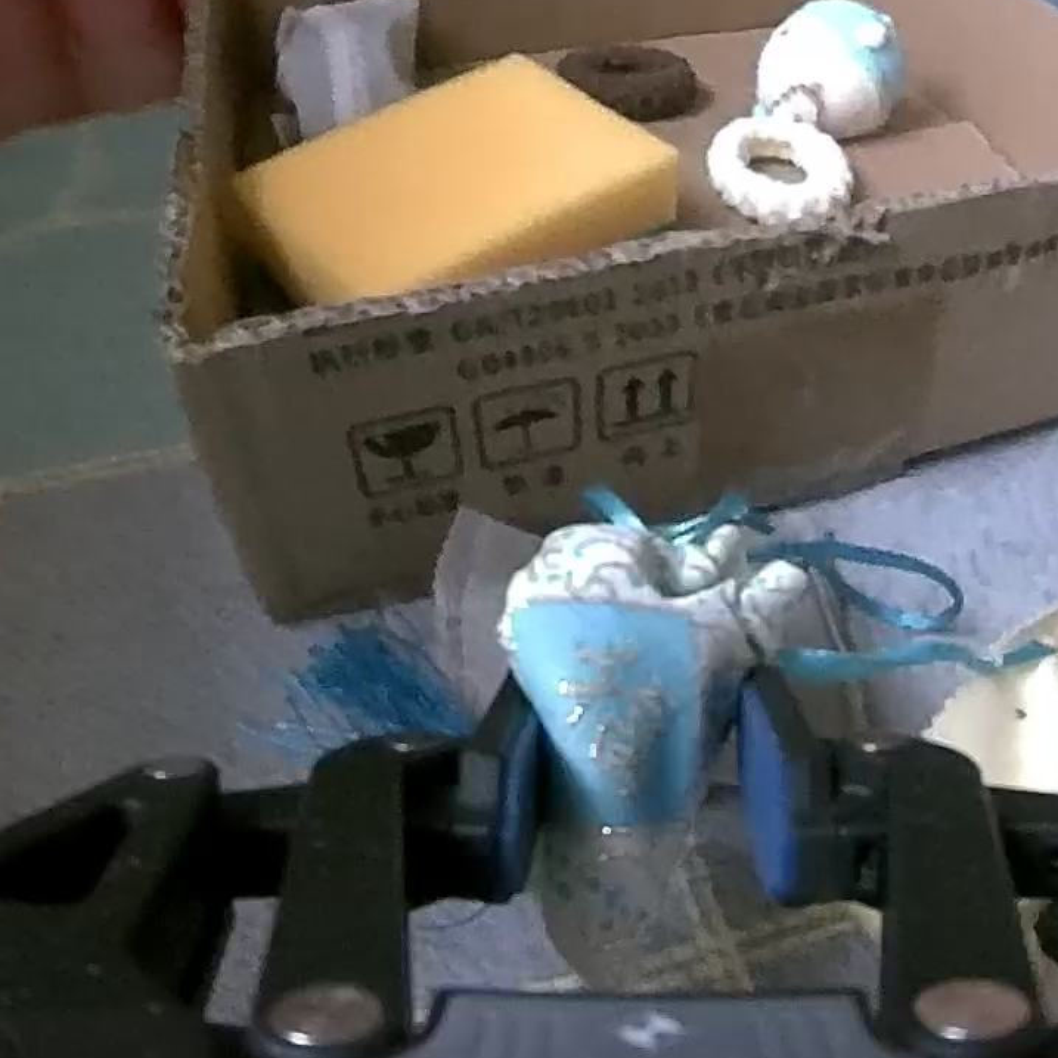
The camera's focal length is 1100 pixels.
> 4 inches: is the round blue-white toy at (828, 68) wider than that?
No
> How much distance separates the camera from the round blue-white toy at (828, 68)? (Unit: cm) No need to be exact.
33 centimetres
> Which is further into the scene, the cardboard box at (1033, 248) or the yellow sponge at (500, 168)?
The yellow sponge
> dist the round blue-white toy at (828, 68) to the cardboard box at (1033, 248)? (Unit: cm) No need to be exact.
13 centimetres
